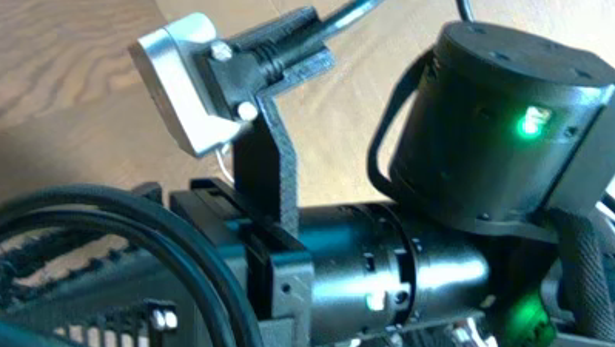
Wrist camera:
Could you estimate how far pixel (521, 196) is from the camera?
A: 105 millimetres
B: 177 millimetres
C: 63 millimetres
B
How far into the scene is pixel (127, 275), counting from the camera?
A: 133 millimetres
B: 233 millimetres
A
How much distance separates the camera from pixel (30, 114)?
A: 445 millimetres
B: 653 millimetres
A
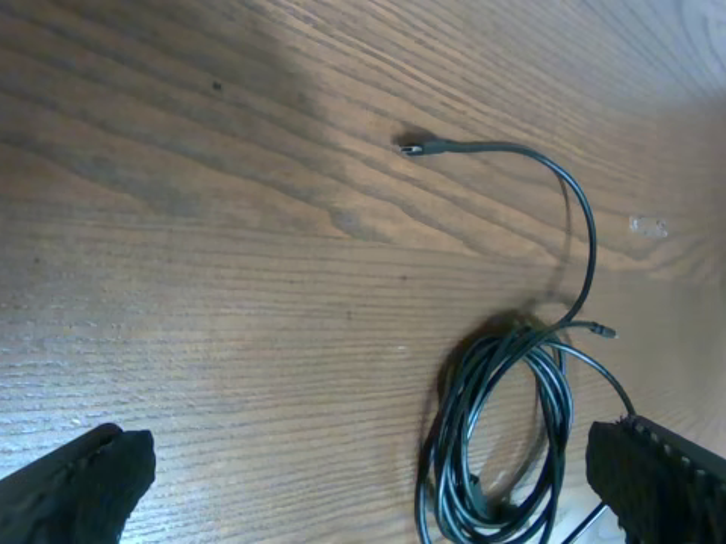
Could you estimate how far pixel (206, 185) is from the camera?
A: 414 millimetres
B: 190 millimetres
B
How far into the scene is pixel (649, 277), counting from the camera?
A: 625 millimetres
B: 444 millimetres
B
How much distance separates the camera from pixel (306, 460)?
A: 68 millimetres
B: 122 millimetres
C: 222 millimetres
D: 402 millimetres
C
